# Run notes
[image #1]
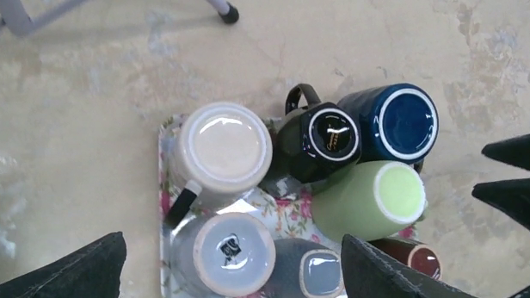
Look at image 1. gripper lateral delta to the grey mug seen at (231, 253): 0.9 centimeters left
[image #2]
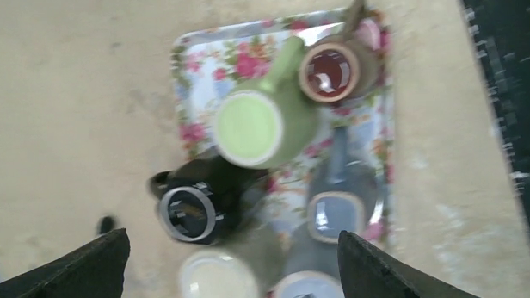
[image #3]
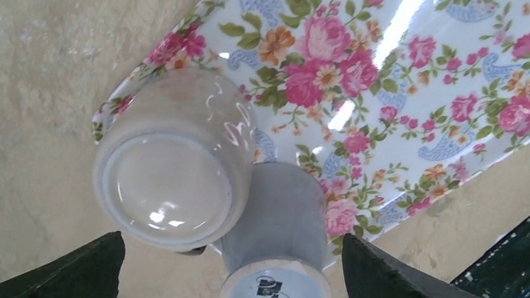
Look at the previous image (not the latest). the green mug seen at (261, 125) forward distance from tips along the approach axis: 13.2 centimeters
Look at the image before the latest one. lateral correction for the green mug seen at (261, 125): Right
